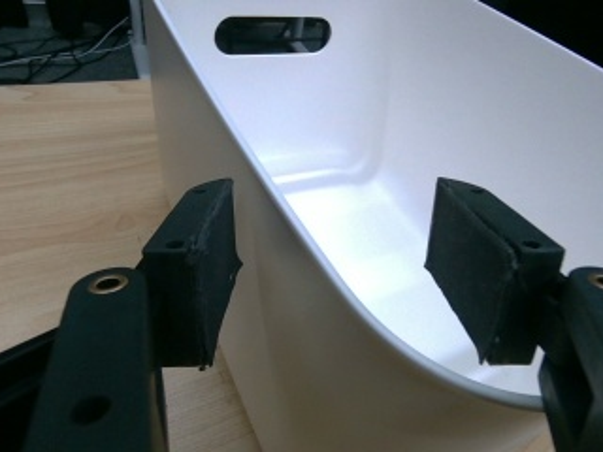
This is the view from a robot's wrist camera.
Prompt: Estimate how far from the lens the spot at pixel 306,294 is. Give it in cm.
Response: From where the picture was taken, the spot at pixel 306,294 is about 9.3 cm away.

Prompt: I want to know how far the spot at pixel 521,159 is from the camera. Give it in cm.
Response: The distance from the camera to the spot at pixel 521,159 is 24.0 cm.

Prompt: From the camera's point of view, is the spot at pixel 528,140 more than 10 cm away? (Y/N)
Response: Y

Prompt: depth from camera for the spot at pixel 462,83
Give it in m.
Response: In this image, the depth of the spot at pixel 462,83 is roughly 0.268 m.

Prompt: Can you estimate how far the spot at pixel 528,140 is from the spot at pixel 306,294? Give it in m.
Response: The distance of the spot at pixel 306,294 from the spot at pixel 528,140 is about 0.205 m.

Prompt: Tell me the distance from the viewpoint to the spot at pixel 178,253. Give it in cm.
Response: Measured from the camera, the spot at pixel 178,253 is 7.5 cm away.

